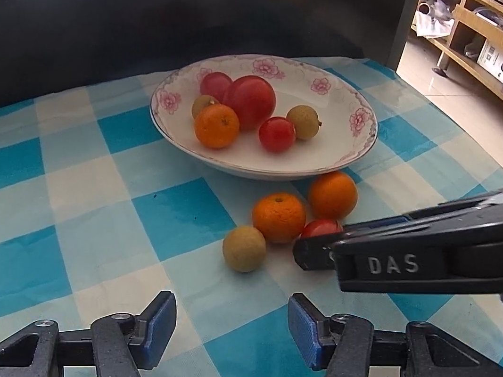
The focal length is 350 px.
Q1. Treating the picture as a map oriented with south at the top, which is further south: the small brownish-green fruit at 244,246 or the small red tomato at 278,131?
A: the small red tomato B: the small brownish-green fruit
A1. A: the small red tomato

Q2. If the robot was trying to centre the white floral plate at 346,135, did its aim overshoot to the right?
A: yes B: no
A2. B: no

